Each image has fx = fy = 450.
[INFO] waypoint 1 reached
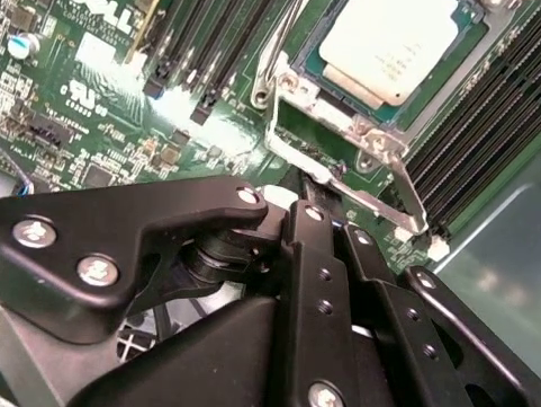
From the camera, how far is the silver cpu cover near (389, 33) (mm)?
168
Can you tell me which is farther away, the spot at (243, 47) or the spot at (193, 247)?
spot at (243, 47)
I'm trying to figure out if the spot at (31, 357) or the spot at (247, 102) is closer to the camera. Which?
spot at (31, 357)
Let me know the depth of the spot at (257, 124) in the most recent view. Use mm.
196
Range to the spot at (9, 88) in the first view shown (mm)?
188
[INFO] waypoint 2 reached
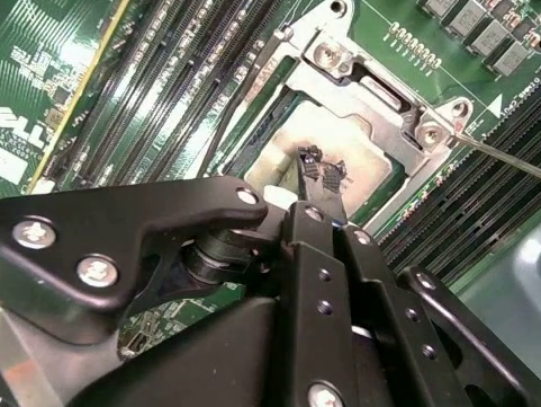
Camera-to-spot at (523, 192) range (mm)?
170
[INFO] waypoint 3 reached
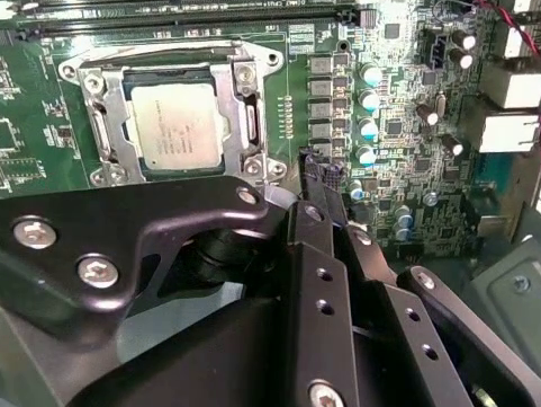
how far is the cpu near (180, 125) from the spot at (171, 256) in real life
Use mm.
124
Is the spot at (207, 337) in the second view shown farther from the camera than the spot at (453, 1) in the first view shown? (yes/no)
no
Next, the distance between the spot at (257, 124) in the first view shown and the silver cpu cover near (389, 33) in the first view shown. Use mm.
65
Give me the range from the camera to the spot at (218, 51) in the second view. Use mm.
145
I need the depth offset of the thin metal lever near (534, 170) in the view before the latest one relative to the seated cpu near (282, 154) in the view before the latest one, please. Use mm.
-36
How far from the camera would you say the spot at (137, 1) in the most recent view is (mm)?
189
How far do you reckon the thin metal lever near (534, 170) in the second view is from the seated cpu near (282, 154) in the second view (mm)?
78
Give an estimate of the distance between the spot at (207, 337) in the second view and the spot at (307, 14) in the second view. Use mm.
107
